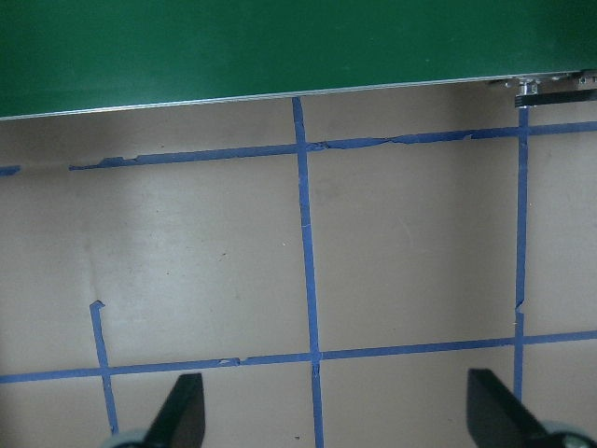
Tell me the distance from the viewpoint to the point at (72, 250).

48.2 cm

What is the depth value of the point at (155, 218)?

47.7 cm

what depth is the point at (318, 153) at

46.7 cm

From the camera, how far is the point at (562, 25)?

38.1 cm

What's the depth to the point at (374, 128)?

46.3 cm

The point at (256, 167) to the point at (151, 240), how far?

14.4 cm

